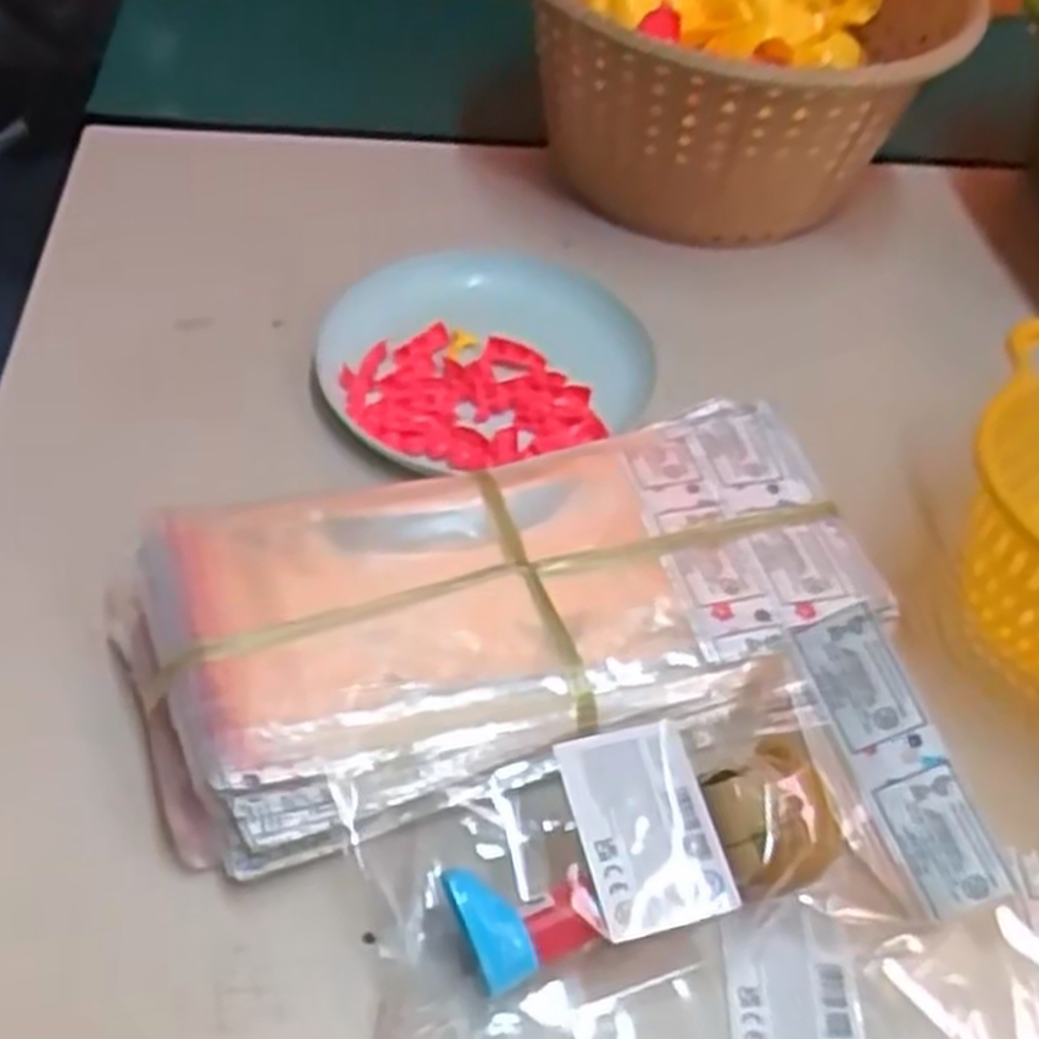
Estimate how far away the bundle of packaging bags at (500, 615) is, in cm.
41.2
